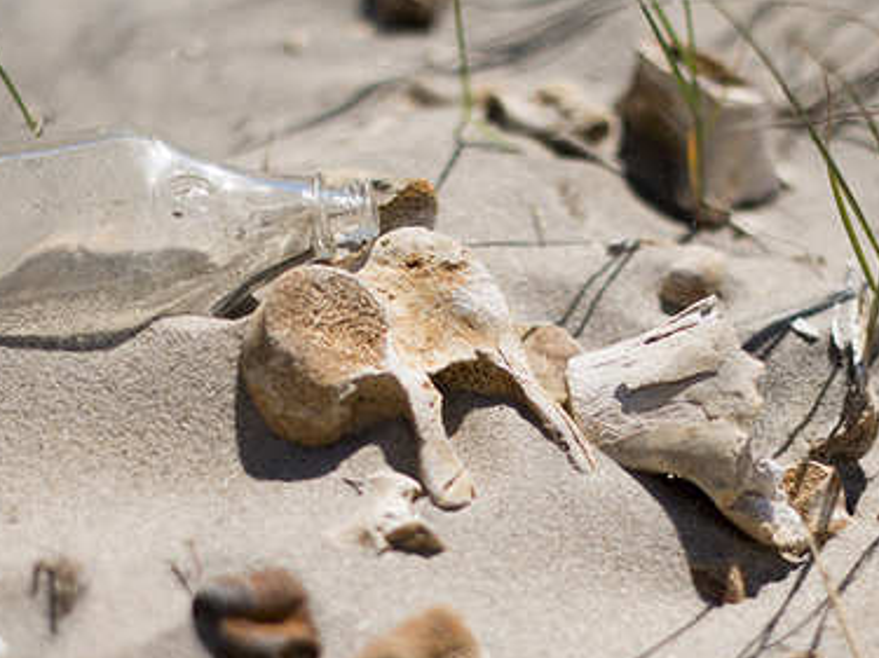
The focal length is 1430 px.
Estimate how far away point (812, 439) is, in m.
0.49
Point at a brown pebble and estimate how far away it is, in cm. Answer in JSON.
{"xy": [259, 626], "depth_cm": 39.4}
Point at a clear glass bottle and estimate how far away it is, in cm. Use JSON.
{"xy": [71, 235], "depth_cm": 48.5}
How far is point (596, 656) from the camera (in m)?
0.41
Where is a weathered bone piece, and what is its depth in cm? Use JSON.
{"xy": [390, 354], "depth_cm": 44.1}
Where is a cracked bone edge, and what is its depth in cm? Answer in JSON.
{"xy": [692, 420], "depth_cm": 44.1}
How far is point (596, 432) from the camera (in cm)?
45.3
